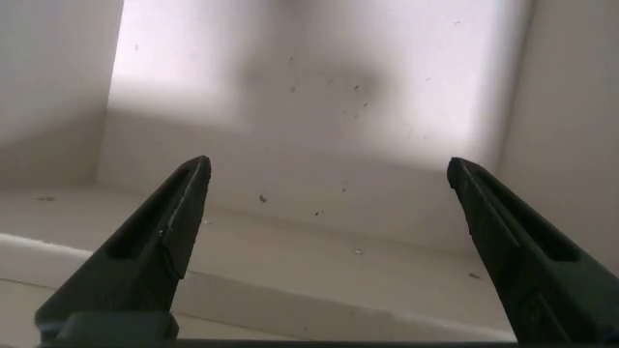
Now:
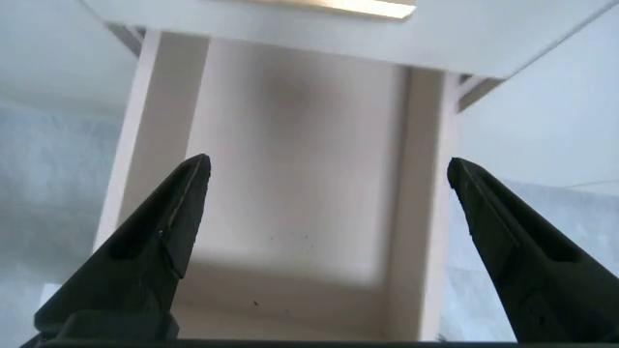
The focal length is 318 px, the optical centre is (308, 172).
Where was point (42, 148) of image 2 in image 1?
out of view
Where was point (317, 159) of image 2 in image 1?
[349, 90]
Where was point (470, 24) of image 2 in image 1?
out of view
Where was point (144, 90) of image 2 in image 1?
out of view
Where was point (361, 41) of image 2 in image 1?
out of view
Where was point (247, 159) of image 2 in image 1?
[220, 87]
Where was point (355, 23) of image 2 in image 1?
out of view
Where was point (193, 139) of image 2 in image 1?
[123, 45]
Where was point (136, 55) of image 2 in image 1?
out of view
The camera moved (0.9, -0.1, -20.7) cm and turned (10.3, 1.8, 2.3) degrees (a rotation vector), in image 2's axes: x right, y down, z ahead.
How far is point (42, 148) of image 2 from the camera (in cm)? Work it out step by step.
Match in image 1: out of view, so can't triangulate
Depth by eye ≈ 89.2 cm
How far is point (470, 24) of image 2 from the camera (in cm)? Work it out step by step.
Match in image 1: out of view, so can't triangulate
Depth by eye ≈ 26.1 cm
